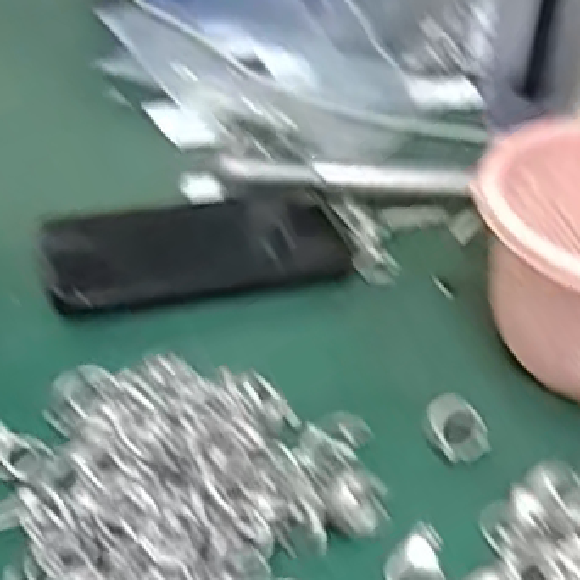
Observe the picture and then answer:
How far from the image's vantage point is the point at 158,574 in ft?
1.128

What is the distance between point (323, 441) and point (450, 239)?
195mm

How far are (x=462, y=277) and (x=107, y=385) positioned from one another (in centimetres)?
21.4

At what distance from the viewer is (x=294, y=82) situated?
0.732 metres

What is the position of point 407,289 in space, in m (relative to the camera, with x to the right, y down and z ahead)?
(0.064, 0.000, 0.528)

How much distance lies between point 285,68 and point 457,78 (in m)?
0.125

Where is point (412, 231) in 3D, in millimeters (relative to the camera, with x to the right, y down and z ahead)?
(71, -33, 570)

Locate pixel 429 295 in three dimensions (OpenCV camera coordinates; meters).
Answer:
(0.075, 0.004, 0.525)

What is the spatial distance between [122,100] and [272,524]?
38.7 cm

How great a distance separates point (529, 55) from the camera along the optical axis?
2.167 ft

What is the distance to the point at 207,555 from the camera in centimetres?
35.0

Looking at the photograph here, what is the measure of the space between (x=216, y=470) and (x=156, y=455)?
0.079 ft

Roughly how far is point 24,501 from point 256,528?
9.1cm

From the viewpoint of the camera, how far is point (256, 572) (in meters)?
0.352

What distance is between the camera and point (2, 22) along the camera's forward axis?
80.7 centimetres

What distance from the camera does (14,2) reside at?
0.821 m

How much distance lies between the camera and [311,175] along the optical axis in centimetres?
58.1

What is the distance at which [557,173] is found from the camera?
0.504 metres
